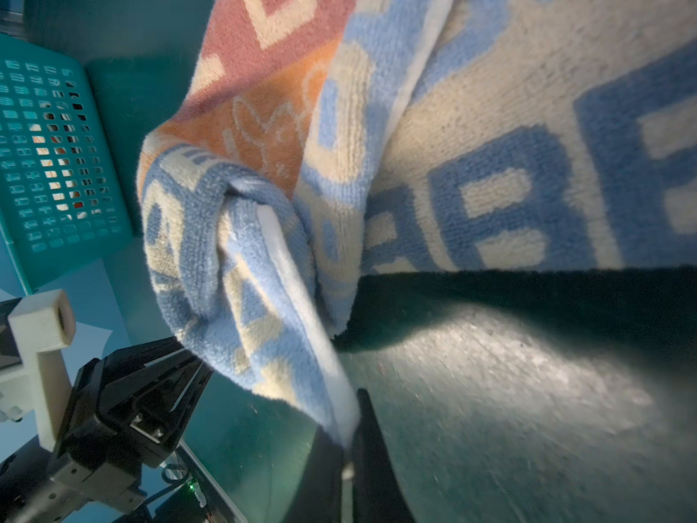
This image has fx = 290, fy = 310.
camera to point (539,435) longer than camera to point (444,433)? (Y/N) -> N
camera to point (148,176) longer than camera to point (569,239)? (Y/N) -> Y
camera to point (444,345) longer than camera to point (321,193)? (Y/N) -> Y
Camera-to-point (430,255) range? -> 10.6 centimeters or so.
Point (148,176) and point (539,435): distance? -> It's about 16.8 centimeters.
